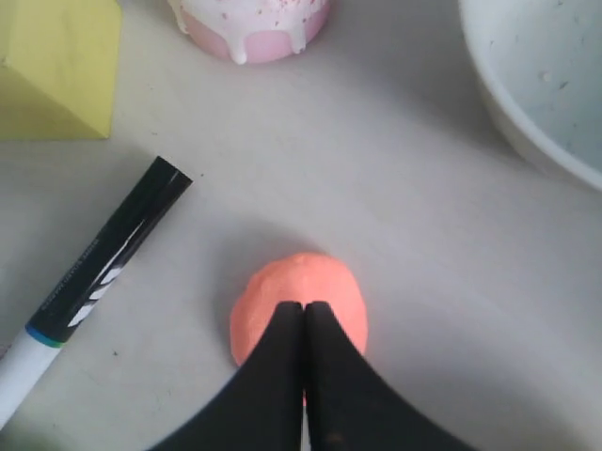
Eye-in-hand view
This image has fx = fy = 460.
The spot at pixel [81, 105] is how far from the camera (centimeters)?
I'd say 17.2 centimeters.
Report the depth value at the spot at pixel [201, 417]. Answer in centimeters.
Estimated at 6.9 centimeters.
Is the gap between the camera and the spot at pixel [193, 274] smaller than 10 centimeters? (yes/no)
no
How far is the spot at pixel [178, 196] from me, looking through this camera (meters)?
Its depth is about 0.177 meters.
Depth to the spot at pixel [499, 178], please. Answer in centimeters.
It's about 17.5 centimeters away.
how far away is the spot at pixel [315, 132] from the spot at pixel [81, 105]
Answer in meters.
Roughly 0.088 meters in a straight line.
